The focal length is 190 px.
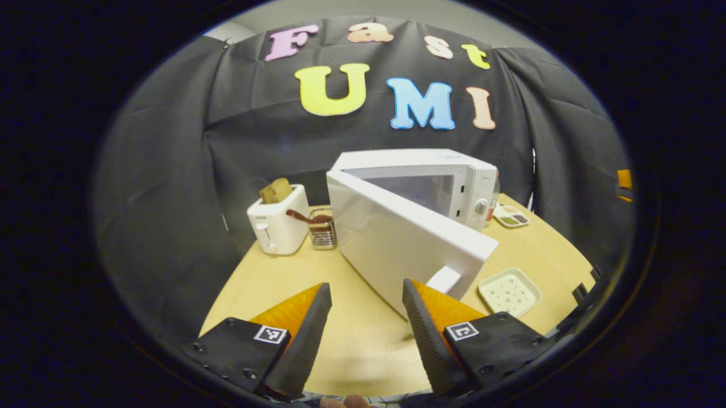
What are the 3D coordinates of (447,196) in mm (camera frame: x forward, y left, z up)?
(442, -225, 30)

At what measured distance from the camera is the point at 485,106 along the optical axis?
0.723 meters

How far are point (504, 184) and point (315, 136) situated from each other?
3.787 ft

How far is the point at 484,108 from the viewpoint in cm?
72.9

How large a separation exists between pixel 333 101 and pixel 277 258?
2.458 ft

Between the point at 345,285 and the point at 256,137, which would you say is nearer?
the point at 345,285

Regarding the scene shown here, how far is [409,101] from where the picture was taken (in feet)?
2.355

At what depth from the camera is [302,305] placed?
3.98 inches

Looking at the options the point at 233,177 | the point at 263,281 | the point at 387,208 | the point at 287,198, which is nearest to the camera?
the point at 387,208

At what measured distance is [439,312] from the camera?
87mm

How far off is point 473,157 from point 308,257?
3.306 feet

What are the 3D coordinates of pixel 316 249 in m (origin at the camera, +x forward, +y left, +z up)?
(0.525, 0.143, -0.150)

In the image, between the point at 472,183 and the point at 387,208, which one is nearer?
the point at 387,208

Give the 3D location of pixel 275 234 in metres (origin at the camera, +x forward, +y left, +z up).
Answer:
(0.459, 0.245, -0.089)

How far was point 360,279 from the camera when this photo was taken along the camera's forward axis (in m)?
0.409

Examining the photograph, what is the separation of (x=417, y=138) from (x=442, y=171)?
1.681ft

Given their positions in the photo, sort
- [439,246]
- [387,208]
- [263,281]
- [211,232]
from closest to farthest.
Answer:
[439,246], [387,208], [263,281], [211,232]

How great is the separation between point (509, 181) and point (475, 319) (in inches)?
47.78

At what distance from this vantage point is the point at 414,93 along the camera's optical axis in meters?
0.695

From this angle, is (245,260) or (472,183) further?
(245,260)

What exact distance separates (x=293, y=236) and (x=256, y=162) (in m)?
0.500

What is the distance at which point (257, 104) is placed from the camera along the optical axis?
0.601 meters

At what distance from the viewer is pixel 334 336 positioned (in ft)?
0.839
